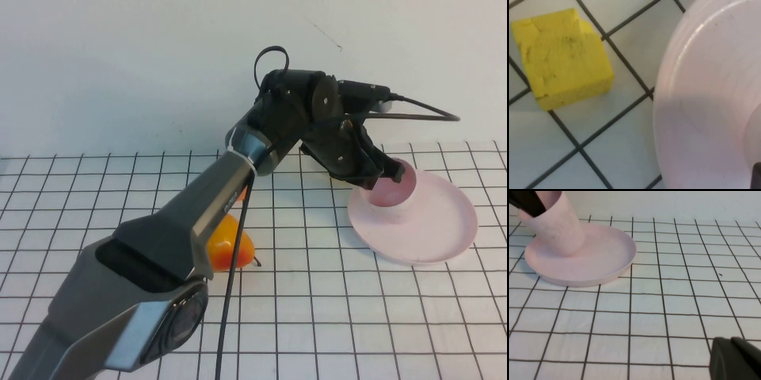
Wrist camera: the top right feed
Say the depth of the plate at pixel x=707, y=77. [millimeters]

193 mm

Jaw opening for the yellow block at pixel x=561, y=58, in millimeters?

36 mm

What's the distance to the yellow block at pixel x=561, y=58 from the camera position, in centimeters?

15.2 cm

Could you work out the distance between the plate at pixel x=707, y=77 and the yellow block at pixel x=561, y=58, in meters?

0.084 m

